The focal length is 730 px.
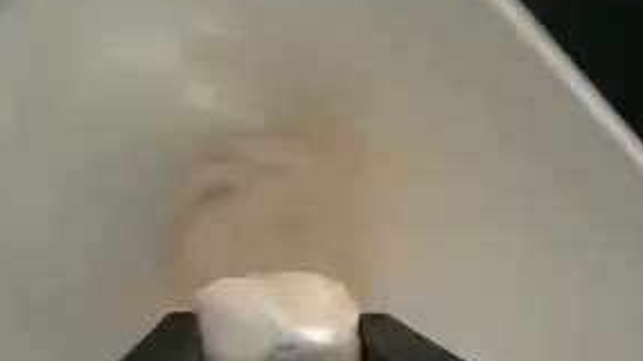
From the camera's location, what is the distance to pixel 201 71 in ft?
0.591

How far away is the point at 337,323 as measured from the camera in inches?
3.90

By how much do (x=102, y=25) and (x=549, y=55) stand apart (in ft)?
0.404

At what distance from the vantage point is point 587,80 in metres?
0.220

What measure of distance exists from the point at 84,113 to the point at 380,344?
102 millimetres

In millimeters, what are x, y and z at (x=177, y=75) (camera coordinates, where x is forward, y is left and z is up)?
(177, 35, 25)

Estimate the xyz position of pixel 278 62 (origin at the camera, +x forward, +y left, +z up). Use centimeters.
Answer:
(18.9, 1.1, 3.0)

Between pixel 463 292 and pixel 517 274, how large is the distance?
19 mm

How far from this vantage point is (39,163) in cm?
16.0

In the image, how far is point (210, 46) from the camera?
0.599 ft

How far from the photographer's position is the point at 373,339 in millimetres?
96

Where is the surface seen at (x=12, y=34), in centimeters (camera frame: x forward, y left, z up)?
(16.4, 7.1, 3.4)

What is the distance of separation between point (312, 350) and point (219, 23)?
0.365ft

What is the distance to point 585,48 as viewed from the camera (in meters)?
0.221

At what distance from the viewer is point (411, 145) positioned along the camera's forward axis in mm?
202

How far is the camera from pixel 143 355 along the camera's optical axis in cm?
8.6

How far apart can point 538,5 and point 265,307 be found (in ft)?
0.495
